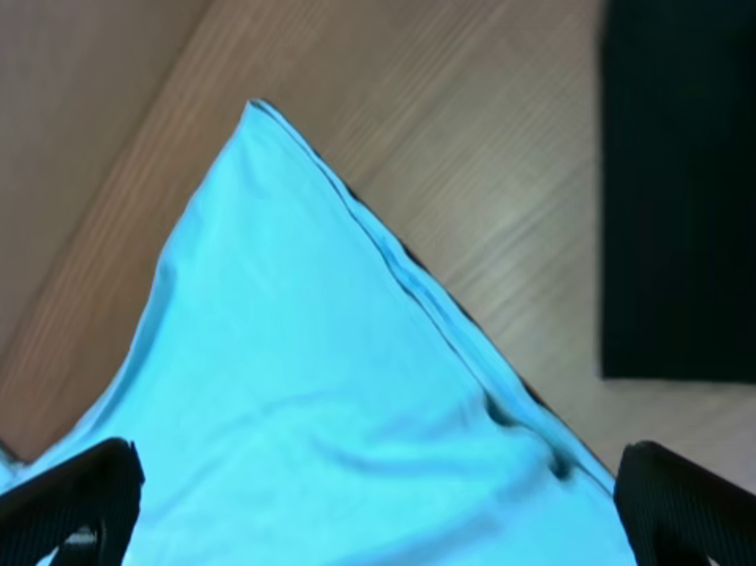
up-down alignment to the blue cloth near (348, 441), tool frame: 0.171 meters down
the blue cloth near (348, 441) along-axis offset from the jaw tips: 0.196 meters
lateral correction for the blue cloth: 0.021 meters to the left
